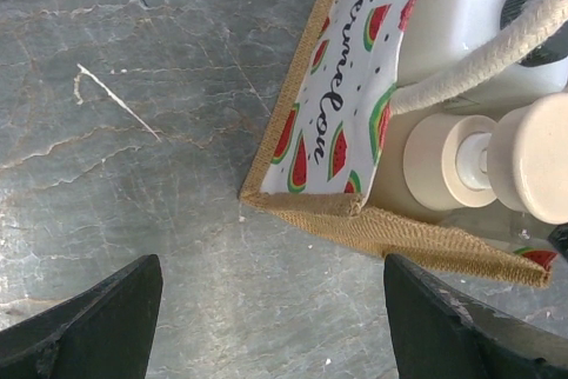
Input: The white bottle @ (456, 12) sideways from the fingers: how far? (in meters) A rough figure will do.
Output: right: 0.08 meters
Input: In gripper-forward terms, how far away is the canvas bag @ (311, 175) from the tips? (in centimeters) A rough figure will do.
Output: 10 centimeters
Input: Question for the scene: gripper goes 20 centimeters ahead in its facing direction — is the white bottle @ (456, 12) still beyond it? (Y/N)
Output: N
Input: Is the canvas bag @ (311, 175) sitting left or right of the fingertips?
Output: right
